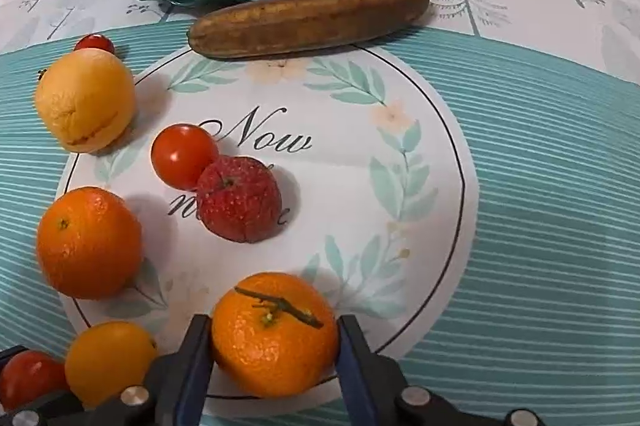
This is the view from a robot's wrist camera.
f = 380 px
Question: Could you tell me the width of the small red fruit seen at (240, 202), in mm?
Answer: about 31 mm

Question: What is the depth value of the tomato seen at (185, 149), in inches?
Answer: about 5.7 in

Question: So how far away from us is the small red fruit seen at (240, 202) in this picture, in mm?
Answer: about 129 mm

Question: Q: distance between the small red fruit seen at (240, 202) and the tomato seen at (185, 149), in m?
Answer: about 0.037 m

